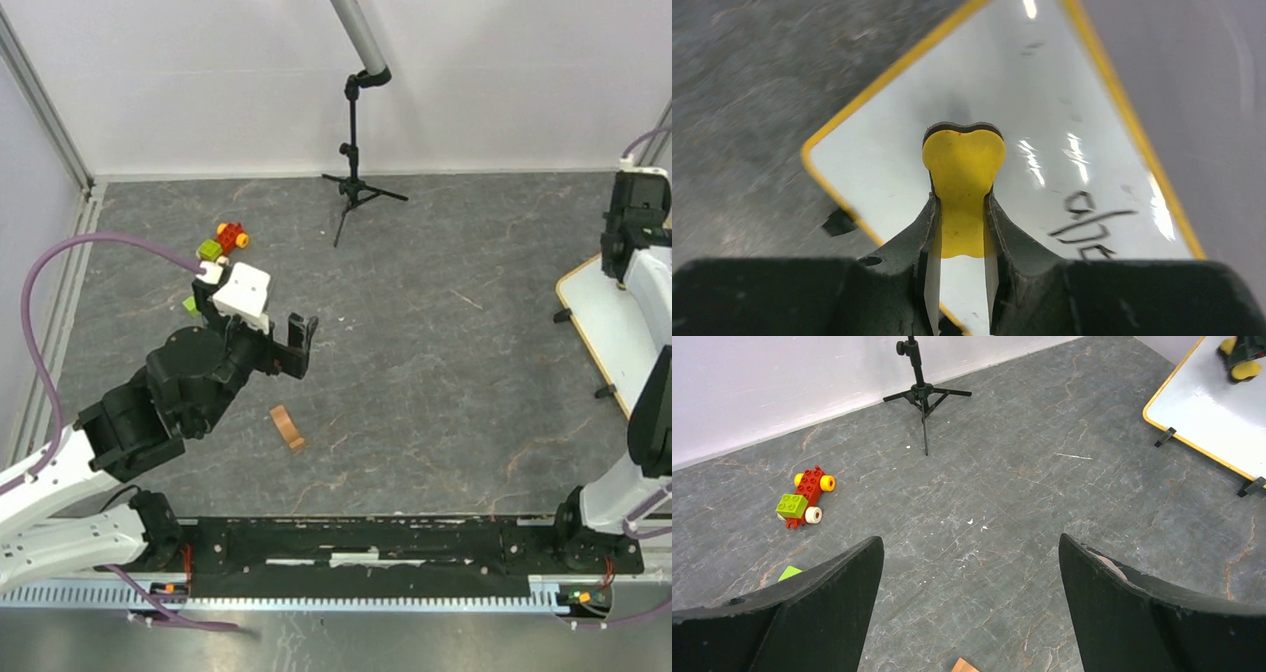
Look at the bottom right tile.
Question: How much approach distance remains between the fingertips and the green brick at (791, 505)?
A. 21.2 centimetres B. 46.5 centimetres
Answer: A. 21.2 centimetres

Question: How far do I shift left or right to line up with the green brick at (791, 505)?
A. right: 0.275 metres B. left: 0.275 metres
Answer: B. left: 0.275 metres

